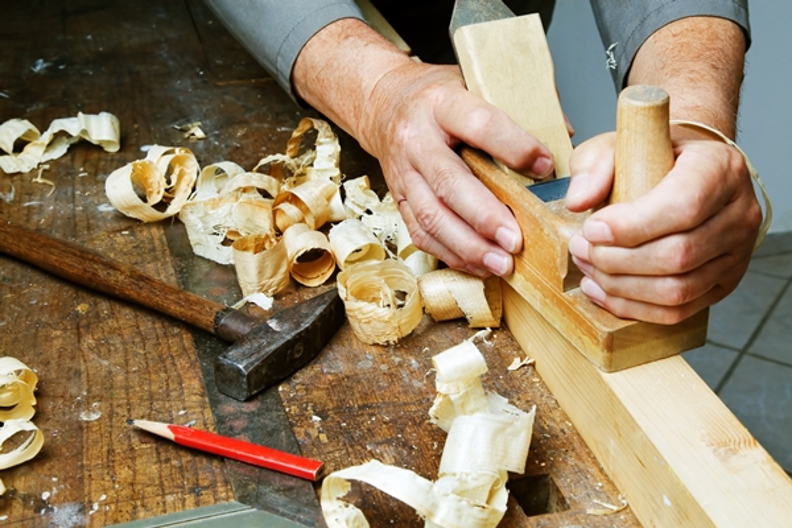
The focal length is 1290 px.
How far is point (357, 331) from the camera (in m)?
0.78
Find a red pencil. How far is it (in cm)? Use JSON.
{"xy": [234, 449], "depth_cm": 69.0}
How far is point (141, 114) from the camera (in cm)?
105.6
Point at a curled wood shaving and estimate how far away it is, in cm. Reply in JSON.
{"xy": [153, 184], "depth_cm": 91.8}
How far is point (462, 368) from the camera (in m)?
0.70
